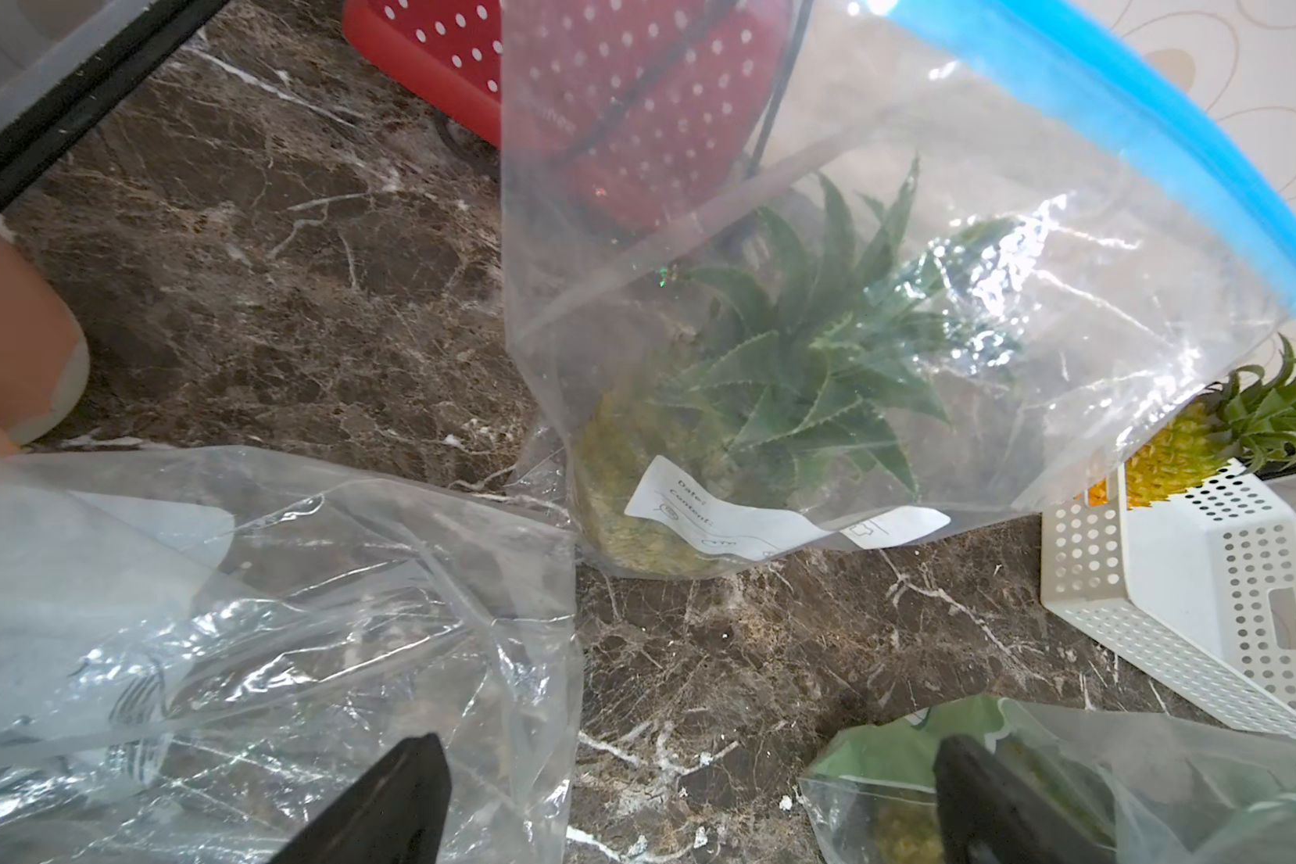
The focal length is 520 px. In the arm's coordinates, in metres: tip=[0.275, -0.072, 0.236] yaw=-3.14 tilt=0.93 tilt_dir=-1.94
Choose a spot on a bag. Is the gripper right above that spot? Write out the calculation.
Bag: pixel (892, 249)
Spot straight below the gripper: (503, 713)
Gap right in the image ≈ 0.033 m
Gap up in the image ≈ 0.095 m
Image right, in the arm's axes = (cos(yaw), sin(yaw)) = (cos(-3.14), sin(-3.14)) = (-1.000, -0.002)
Image up, in the arm's axes = (-sin(yaw), cos(yaw)) = (0.002, -1.000)
Move = gap right × image right + gap up × image up = 0.033 × (-1.000, -0.002) + 0.095 × (0.002, -1.000) = (-0.033, -0.095) m
Goal = tip + move = (0.275, -0.072) + (-0.033, -0.095) = (0.242, -0.167) m
Distance to move = √((-0.033)² + (-0.095)²) = 0.101 m
Lined up (within 0.02 m)? 0.101 ≥ 0.02, so no
